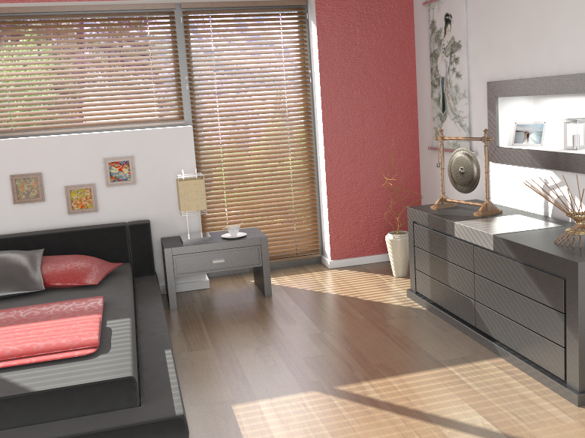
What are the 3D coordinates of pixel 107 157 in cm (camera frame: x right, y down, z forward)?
(-129, -43, 467)

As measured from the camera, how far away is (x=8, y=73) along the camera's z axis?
470 cm

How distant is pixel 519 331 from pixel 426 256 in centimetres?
101

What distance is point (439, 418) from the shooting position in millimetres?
2742

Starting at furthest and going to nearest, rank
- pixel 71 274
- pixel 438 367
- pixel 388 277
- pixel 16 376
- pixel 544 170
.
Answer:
pixel 388 277
pixel 71 274
pixel 544 170
pixel 438 367
pixel 16 376

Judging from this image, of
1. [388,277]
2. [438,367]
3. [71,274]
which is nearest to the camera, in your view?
[438,367]

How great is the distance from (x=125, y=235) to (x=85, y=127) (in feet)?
3.00

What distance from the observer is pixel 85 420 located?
8.33 feet

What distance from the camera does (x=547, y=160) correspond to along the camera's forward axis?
3675 mm

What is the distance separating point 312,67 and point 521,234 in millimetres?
2514

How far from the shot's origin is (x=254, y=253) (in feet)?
15.0

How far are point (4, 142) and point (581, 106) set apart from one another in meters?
3.66

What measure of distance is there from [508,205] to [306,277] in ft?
5.39

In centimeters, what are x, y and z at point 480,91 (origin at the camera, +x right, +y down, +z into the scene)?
(123, -83, 431)

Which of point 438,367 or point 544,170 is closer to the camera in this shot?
point 438,367

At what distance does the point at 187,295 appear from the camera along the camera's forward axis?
4828 mm

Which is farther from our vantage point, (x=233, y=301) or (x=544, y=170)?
(x=233, y=301)

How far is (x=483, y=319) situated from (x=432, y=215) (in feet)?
2.41

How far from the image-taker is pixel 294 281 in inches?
196

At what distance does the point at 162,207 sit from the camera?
15.8 feet

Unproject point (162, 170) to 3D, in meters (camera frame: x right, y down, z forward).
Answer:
(-0.93, -0.35, 4.77)

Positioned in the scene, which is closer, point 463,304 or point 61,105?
point 463,304

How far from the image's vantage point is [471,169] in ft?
12.8
